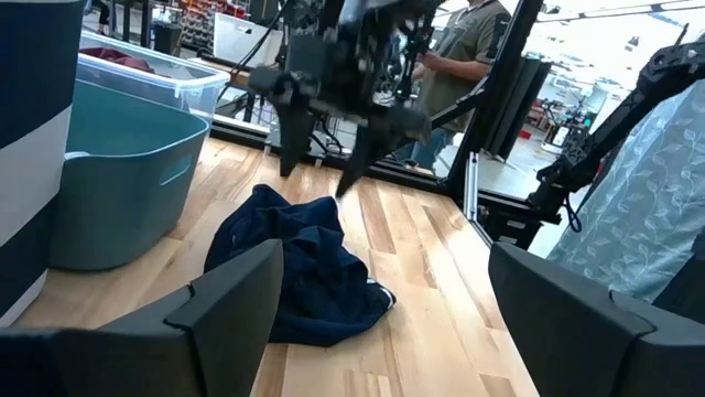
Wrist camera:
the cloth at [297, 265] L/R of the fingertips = Left
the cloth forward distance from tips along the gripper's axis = 0.222 m
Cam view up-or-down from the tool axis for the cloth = Down
